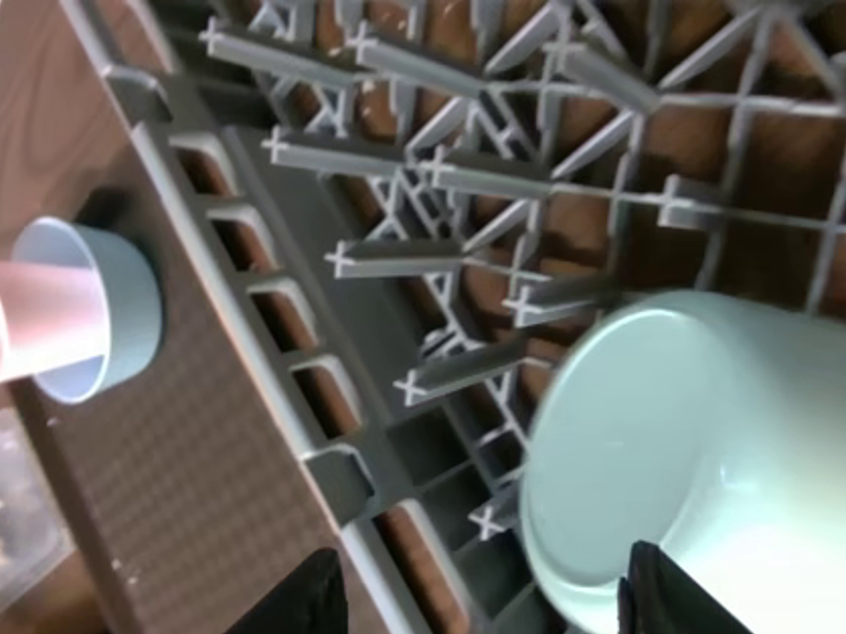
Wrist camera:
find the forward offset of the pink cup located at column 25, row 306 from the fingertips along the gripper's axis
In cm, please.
Still 29.3 cm.
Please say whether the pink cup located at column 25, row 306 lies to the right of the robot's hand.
nope
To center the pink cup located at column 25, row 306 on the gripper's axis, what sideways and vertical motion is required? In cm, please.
It's 26.8 cm to the left and 6.0 cm down in the gripper's frame.
